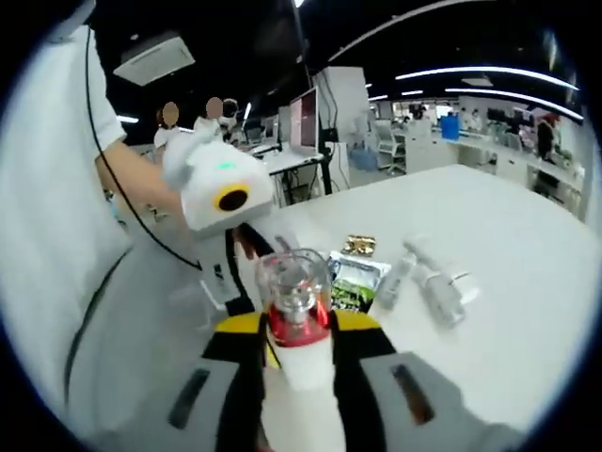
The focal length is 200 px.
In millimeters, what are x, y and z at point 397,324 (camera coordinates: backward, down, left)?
(-211, 130, -128)

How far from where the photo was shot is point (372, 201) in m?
0.57

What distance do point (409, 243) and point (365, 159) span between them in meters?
3.48

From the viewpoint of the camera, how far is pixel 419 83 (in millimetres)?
3531

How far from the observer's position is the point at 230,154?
129 mm

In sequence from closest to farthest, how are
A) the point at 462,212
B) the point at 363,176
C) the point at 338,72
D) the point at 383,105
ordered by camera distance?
the point at 462,212, the point at 363,176, the point at 338,72, the point at 383,105

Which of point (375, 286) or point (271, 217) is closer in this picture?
point (271, 217)

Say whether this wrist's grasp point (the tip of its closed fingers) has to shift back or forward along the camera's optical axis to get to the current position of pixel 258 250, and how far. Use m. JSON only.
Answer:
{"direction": "forward", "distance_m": 0.058}

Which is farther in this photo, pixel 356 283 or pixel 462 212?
pixel 462 212

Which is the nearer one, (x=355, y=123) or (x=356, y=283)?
(x=356, y=283)

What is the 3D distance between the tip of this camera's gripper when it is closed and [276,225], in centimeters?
8.3

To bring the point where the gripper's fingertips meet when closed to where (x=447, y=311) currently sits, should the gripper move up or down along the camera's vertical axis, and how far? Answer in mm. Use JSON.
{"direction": "down", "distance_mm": 53}

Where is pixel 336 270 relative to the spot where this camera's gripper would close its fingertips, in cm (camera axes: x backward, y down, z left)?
(-20.2, 2.3, -5.2)

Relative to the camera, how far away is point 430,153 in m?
2.16

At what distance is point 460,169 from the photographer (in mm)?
749

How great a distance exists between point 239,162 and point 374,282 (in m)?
0.26

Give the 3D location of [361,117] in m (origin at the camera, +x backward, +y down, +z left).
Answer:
(-3.594, -2.283, -1.321)

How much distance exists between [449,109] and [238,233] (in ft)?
19.19

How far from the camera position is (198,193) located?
12.3 centimetres

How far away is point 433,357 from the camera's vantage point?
0.496ft

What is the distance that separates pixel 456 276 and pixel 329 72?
511.5 cm

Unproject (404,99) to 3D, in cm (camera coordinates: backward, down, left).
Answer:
(-411.3, -351.5, -295.4)

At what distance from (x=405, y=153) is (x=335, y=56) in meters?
2.90

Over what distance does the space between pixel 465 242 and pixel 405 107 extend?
5.57 metres

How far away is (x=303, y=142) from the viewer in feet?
2.39

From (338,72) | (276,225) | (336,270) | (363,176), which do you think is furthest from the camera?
(338,72)

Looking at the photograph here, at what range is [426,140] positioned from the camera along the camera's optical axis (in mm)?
2136
